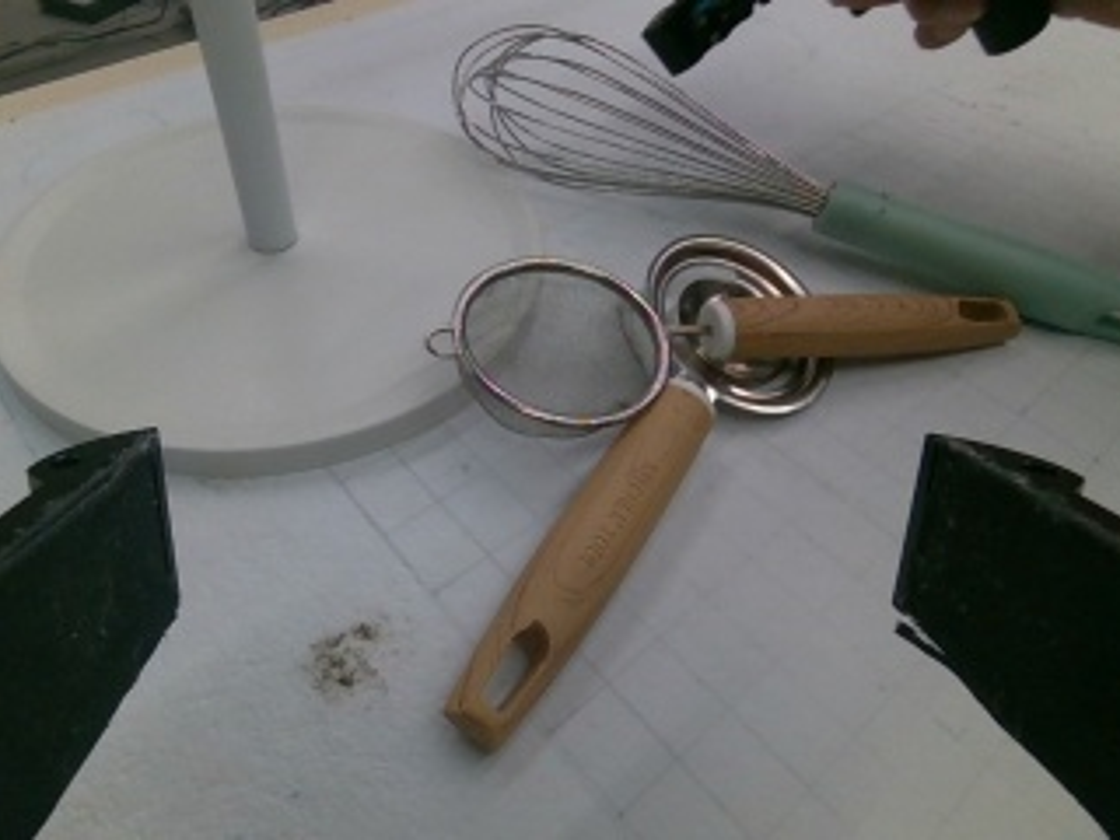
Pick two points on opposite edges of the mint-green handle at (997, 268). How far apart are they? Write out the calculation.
Real span ≈ 2.3 cm
Endpoints: (988, 295), (1007, 239)
Span in the image = √((1007 - 988)² + (295 - 239)²) = 59 px
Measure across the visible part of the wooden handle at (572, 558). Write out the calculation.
Real span ≈ 2.1 cm
Endpoints: (543, 539), (614, 585)
Span in the image = √((614 - 543)² + (585 - 539)²) = 85 px
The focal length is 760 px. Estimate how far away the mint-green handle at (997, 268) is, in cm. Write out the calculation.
Distance from the camera = focal length × real span / span in the image = 760 × 2.3 / 59 = 29.6 cm
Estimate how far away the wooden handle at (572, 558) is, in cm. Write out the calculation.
Distance from the camera = focal length × real span / span in the image = 760 × 2.1 / 85 = 18.8 cm
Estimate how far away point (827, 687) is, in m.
0.192
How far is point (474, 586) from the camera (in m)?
0.210
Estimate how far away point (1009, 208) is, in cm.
33.5
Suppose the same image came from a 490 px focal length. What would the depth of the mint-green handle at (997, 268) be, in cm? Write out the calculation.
Distance from the camera = focal length × real span / span in the image = 490 × 2.3 / 59 = 19.1 cm
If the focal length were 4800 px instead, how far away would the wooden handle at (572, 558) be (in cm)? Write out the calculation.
Distance from the camera = focal length × real span / span in the image = 4800 × 2.1 / 85 = 118.6 cm
